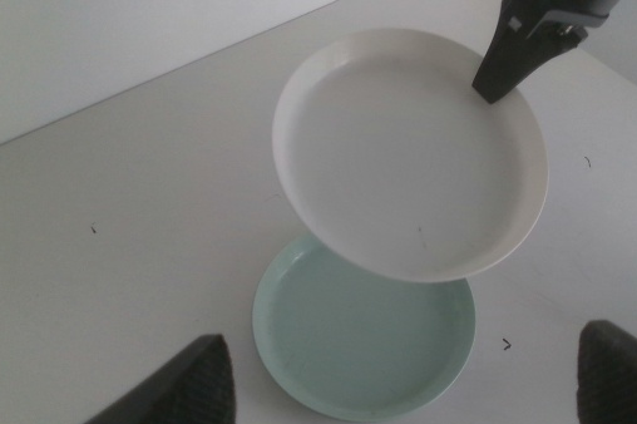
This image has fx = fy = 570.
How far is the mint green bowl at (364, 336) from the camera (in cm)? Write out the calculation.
True span ~ 18.5 cm
Edge pixels: (254, 306), (462, 367)
Span in pixels = sqrt((462 - 254)**2 + (367 - 306)**2) = 217 px
Depth = focal length * true span / span in pixels = 570 * 18.5 / 217 = 48.6 cm
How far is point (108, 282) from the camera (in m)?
0.515
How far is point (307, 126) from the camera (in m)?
0.387
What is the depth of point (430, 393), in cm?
46.2
